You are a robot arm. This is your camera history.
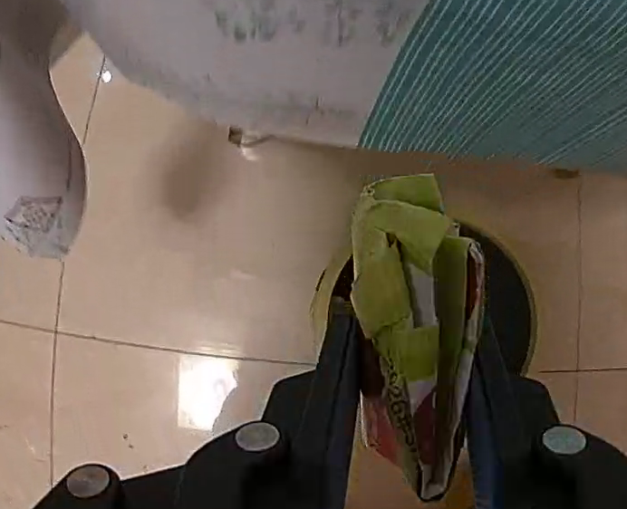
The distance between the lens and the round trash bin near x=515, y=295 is 57 centimetres.
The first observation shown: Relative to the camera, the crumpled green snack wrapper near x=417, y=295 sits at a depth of 9 centimetres.
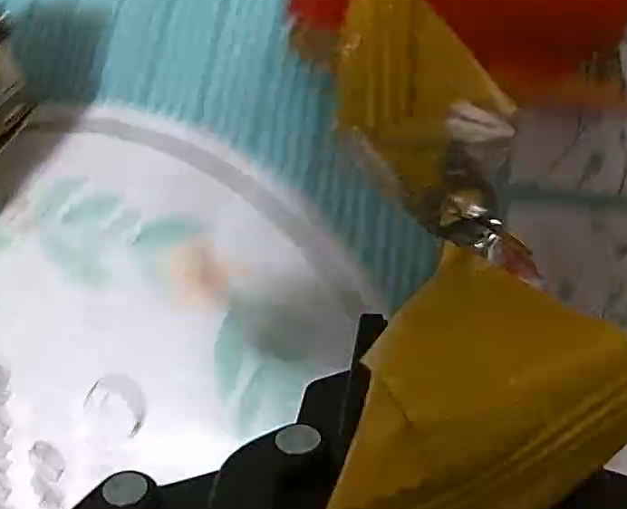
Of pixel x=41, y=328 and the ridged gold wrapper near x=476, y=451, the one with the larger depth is pixel x=41, y=328.
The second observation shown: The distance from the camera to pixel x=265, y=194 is 13 centimetres.
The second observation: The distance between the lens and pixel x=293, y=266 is 13 centimetres.
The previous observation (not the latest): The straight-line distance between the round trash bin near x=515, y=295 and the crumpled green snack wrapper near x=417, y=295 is 52 centimetres.
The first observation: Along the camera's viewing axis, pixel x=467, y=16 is 17 centimetres out.
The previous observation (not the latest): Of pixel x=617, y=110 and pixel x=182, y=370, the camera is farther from pixel x=182, y=370.
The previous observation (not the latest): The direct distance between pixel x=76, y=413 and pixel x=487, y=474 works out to 76 centimetres.
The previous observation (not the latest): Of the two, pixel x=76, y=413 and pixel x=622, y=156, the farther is pixel x=76, y=413.
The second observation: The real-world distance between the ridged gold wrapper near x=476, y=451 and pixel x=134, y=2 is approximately 14 centimetres.
